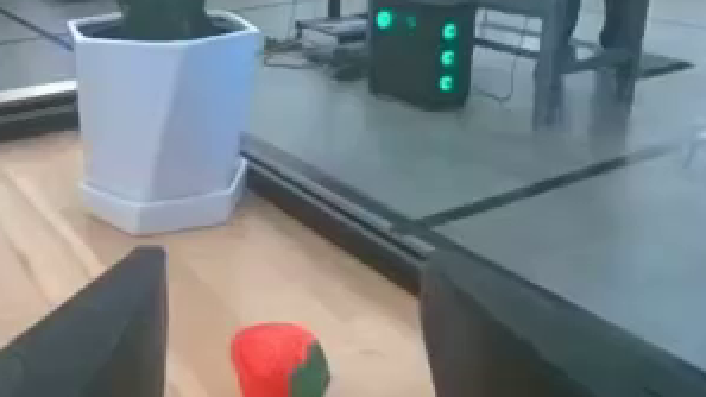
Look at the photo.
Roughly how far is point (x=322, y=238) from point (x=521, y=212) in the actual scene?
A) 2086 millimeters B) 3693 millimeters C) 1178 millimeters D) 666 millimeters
A
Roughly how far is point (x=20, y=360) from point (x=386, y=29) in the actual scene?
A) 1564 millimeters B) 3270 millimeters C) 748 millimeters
B
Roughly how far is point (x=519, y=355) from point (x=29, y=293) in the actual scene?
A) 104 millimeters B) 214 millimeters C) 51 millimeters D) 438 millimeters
D
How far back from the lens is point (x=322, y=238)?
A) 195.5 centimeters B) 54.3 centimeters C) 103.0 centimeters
B
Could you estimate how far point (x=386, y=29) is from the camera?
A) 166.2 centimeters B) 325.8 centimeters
B
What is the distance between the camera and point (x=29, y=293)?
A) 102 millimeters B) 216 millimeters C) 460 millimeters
C
